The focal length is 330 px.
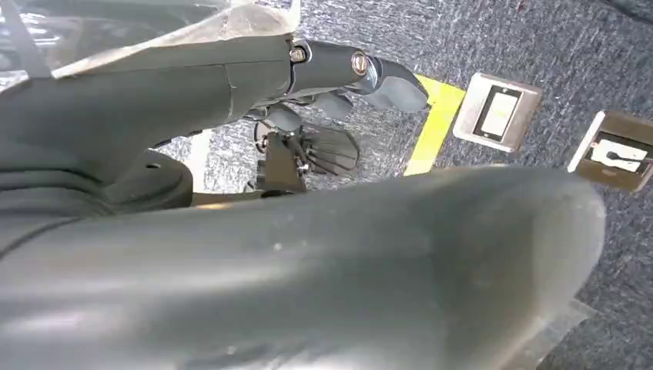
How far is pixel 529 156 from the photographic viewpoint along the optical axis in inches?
21.11

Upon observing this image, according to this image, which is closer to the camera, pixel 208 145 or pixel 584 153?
pixel 584 153

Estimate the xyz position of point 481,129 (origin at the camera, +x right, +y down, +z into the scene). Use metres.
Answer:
(0.248, -0.094, 0.545)

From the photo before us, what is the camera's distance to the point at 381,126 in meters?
0.594

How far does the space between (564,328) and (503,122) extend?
0.397 metres

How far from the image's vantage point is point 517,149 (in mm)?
539

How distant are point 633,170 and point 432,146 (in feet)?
0.982

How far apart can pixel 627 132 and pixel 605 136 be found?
2.7 cm

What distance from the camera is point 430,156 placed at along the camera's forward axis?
584 mm

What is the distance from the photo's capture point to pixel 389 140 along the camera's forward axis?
599mm

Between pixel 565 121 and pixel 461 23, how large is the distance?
222mm

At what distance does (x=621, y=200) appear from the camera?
0.515m

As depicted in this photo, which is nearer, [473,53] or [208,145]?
[473,53]

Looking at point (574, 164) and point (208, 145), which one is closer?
point (574, 164)

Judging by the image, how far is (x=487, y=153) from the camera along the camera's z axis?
1.816 feet

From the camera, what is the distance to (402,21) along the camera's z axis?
1.732 feet

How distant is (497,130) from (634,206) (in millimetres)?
240

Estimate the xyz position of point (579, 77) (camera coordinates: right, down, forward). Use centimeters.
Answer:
(36.8, -16.3, 48.6)

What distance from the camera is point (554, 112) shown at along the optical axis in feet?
1.668

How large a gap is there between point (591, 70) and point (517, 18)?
0.433 feet

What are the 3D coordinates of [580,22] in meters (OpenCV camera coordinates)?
(0.355, -0.235, 0.467)
